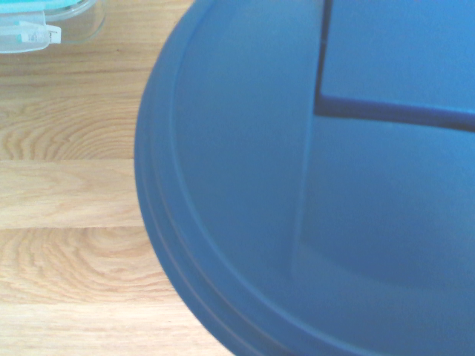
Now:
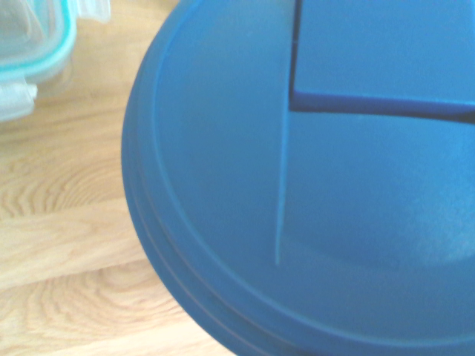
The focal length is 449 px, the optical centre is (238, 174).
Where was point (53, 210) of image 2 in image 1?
[52, 159]
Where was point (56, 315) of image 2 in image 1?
[29, 267]
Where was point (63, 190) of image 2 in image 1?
[67, 140]
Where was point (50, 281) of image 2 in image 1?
[31, 230]
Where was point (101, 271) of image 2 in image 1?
[85, 230]
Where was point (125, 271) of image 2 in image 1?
[110, 235]
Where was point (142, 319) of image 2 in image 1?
[116, 290]
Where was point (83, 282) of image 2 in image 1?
[64, 239]
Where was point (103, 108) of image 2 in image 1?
[126, 66]
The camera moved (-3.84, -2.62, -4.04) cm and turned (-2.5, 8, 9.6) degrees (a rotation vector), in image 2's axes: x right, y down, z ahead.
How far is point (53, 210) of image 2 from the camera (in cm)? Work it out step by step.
Same point in image 1: (52, 159)
Lens distortion: small
Corrected for the turn = (52, 159) rotated by (2.5, -8, -9.6) degrees = (-28, 177)
Shift in x = -28 − 53 = -81 px
Pixels from centre = -28 − 238 = -266 px
Depth = (focal length × move right − pixels from centre × move ahead) ÷ shift = (449 × (-3.84) − (-266) × (-4.04)) ÷ (-81) = (-1724.16 − 1074.64) ÷ (-81) = -2798.8 ÷ (-81) = 34.6 cm
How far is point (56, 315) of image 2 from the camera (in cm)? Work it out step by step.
Same point in image 1: (29, 267)
Lens distortion: small
Corrected for the turn = (29, 267) rotated by (2.5, -8, -9.6) degrees = (-31, 294)
Shift in x = -31 − 56 = -87 px
Pixels from centre = -31 − 238 = -269 px
Depth = (focal length × move right − pixels from centre × move ahead) ÷ shift = (449 × (-3.84) − (-269) × (-4.04)) ÷ (-87) = (-1724.16 − 1086.76) ÷ (-87) = -2810.92 ÷ (-87) = 32.3 cm
